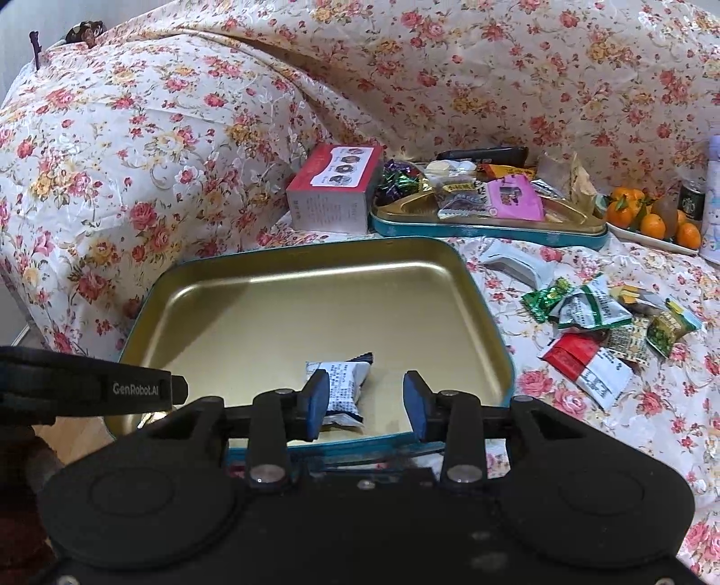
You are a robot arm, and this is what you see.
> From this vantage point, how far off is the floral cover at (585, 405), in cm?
20.3
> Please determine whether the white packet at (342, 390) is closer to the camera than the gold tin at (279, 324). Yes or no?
Yes.
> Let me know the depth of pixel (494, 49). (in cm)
33.3
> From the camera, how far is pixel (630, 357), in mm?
215
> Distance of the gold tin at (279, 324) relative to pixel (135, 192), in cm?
18.6
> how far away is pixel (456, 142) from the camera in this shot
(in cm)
48.8
